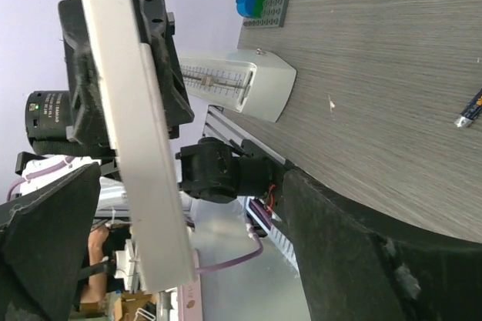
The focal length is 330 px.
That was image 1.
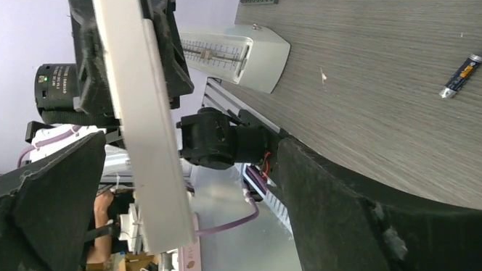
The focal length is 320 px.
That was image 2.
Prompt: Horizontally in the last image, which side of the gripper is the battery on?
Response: right

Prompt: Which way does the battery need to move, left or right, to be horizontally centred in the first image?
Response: left

